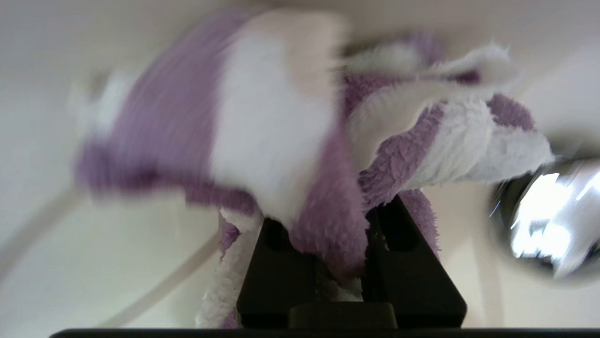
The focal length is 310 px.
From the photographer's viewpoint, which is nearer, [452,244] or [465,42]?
[465,42]

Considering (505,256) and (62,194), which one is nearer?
(62,194)

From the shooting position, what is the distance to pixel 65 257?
0.135 metres

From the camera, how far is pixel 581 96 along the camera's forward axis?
14.5cm

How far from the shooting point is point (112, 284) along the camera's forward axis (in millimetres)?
142

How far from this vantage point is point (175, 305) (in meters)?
0.152

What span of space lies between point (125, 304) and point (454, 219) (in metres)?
0.170

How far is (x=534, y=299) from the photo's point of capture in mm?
170

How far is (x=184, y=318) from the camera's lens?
0.506 ft

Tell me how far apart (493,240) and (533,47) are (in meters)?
0.096

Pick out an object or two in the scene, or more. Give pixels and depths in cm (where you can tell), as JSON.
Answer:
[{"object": "towel", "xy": [328, 226]}, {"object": "drain plug", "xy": [549, 221], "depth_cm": 15.3}]

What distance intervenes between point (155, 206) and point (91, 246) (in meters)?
0.032

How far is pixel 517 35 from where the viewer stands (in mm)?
133

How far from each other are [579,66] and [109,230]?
230mm

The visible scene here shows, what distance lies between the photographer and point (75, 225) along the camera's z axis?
5.26 inches

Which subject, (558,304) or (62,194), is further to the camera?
(558,304)

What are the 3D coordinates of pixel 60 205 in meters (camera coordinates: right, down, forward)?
(-0.103, 0.014, 0.131)

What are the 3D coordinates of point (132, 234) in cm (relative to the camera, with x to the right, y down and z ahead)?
(-7.8, 2.9, 14.2)
